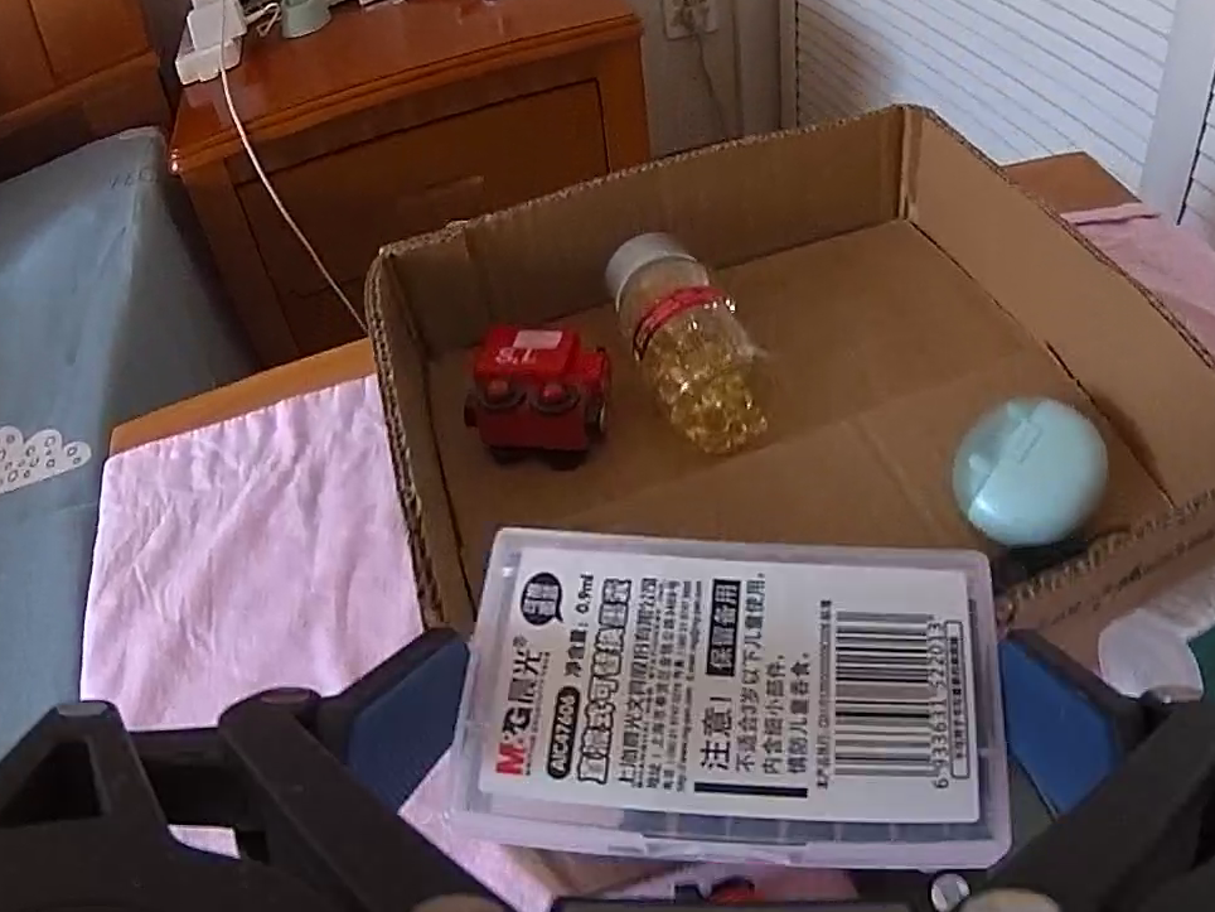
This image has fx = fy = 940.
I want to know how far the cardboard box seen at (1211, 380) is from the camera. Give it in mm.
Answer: 279
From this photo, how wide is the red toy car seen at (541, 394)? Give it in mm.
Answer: 51
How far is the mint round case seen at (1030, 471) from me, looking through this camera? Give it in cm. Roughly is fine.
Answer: 30
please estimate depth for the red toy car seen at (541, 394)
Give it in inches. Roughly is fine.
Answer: 13
